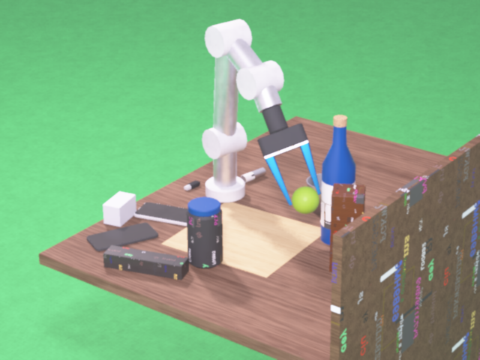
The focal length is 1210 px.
The distance between the lens and the block located at (119, 208) is 2.84 meters.
The distance between the lens and the battery located at (253, 175) is 3.08 meters.
The distance between the lens and the point at (226, 193) is 2.95 meters.
The distance between the lens and the point at (319, 226) is 2.85 meters.
The distance between the lens and the phone located at (163, 213) is 2.90 meters.
The distance between the lens and the point at (318, 165) is 3.17 meters.
